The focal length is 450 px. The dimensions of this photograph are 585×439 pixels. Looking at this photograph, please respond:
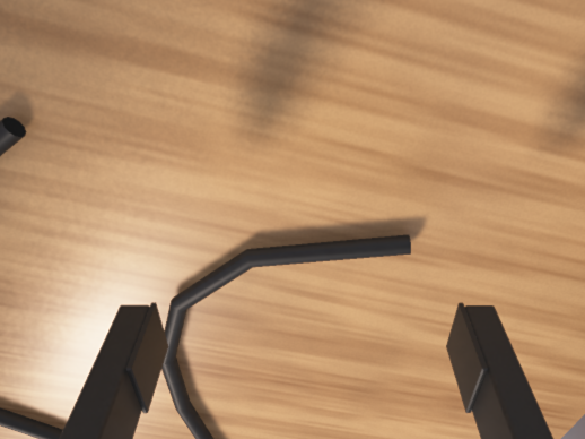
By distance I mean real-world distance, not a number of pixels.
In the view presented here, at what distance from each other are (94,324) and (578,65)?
7.30 inches

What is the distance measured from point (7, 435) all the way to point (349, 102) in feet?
0.743

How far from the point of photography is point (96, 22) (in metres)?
0.120

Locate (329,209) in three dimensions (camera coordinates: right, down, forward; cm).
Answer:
(1.2, -0.3, 14.7)

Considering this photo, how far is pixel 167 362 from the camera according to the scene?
0.590 ft

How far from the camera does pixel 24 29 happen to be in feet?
0.399

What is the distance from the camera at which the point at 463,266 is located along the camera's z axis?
0.515 ft

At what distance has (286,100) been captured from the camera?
0.421 feet

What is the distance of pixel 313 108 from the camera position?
12.9 cm

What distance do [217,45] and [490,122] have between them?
80 mm

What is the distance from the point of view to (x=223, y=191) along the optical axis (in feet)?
0.476

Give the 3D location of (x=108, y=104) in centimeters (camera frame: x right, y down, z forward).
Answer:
(-5.2, -3.3, 13.1)

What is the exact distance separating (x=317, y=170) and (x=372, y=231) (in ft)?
0.096

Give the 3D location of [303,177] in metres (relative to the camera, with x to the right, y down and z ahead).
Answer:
(0.003, -0.013, 0.141)

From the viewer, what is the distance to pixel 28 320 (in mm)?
179

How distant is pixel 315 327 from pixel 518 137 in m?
0.099

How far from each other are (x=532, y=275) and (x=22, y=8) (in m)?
0.176

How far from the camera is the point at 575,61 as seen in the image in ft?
0.390
